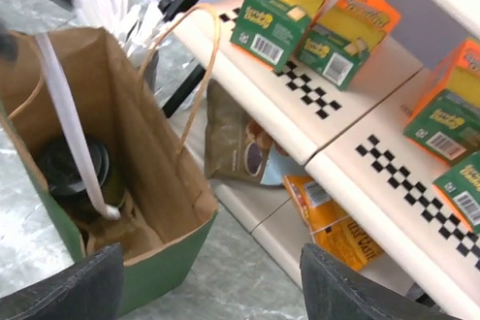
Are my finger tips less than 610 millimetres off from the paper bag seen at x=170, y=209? yes
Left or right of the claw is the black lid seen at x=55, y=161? left
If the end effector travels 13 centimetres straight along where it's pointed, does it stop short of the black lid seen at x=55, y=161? yes
